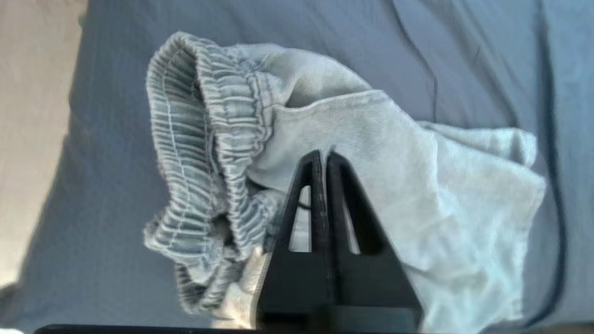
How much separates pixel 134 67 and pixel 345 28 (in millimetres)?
215

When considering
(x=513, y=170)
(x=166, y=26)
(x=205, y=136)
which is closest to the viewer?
(x=205, y=136)

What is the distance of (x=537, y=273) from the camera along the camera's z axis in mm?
414

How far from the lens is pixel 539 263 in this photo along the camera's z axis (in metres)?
0.415

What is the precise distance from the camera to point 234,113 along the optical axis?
6.79 inches

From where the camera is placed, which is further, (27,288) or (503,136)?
(503,136)

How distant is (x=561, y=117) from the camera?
0.439 metres

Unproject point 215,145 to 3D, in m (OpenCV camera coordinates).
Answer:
(-0.046, -0.014, 0.172)

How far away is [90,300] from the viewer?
222mm

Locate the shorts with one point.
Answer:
(371,185)

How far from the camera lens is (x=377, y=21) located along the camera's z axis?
350 mm

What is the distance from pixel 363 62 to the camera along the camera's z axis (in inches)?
13.23

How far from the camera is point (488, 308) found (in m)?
0.354

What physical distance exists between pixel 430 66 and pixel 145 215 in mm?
360

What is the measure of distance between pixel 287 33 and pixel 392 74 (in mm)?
140

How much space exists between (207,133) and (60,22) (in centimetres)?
16.6

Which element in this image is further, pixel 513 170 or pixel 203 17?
pixel 513 170

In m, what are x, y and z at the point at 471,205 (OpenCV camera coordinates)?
(0.201, 0.040, 0.344)
